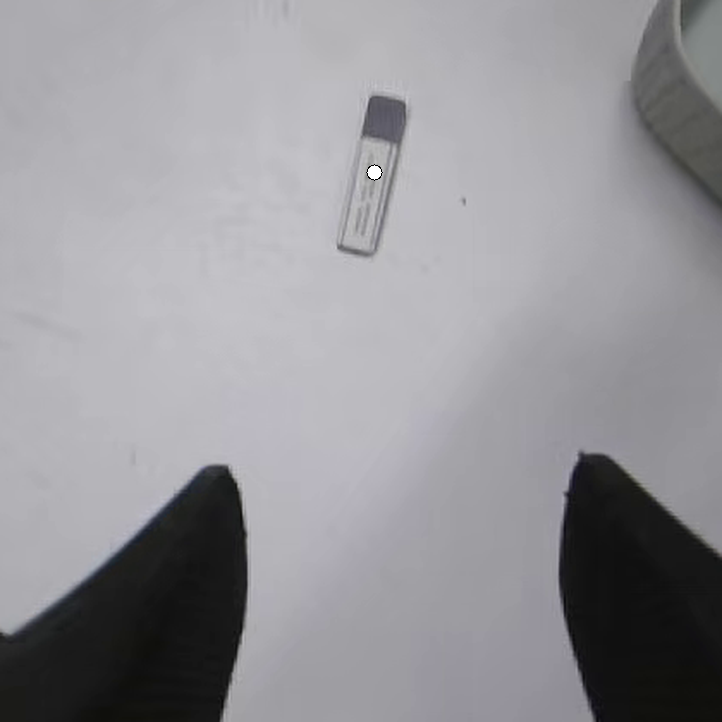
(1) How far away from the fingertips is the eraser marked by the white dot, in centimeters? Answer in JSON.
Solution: {"estimate_cm": 23.2}
